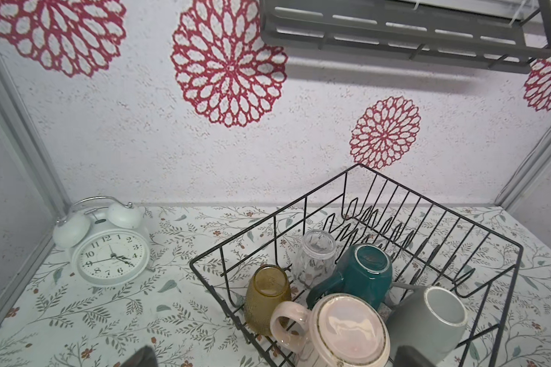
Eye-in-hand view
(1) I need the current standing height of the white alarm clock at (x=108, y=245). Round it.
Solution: approx. 13 cm
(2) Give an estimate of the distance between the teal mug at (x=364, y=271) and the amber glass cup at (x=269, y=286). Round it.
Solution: approx. 12 cm
